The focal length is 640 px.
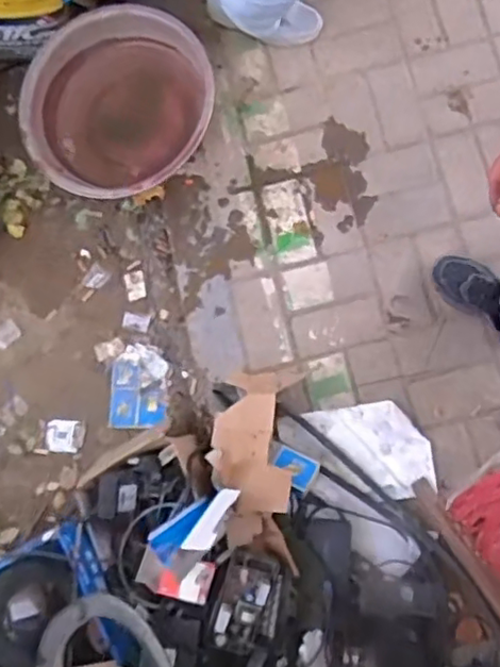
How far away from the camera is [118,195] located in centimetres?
129.5

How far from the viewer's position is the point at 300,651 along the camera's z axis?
114.6cm

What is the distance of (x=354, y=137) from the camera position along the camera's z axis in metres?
1.317

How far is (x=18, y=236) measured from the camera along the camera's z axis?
4.699 feet

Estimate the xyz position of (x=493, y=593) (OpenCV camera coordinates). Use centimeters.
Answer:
(36.1, 38.3, 93.2)

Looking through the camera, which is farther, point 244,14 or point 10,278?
point 10,278

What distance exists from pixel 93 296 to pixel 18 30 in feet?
1.763

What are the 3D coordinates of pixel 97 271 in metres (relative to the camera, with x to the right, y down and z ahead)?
(-0.310, -0.134, 1.406)

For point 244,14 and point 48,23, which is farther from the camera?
point 48,23

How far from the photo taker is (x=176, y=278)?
137.4 cm

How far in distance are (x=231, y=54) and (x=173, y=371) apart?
0.699 metres

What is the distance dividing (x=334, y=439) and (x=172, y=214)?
57.5 cm

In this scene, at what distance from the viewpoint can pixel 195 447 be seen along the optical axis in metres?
1.267

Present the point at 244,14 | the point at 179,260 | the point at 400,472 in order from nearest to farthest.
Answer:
the point at 244,14, the point at 400,472, the point at 179,260

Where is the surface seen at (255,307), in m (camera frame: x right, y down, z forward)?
(0.017, -0.054, 1.310)

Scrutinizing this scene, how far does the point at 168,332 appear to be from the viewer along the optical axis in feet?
4.480

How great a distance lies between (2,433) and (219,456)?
0.505 m

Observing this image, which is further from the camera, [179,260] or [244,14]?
[179,260]

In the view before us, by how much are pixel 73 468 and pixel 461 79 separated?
1132 mm

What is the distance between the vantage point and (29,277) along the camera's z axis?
1428 millimetres

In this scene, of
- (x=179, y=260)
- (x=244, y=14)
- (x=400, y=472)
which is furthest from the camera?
(x=179, y=260)

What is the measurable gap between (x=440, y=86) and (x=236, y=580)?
1.039 m

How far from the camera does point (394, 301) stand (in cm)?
126.8
